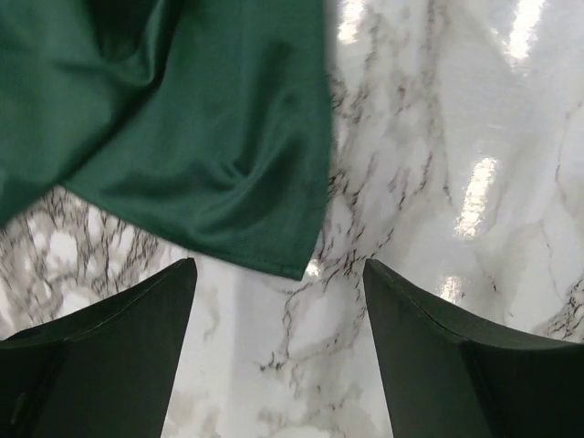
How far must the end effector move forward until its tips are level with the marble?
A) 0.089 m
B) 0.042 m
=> B
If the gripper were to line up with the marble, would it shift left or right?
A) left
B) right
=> B
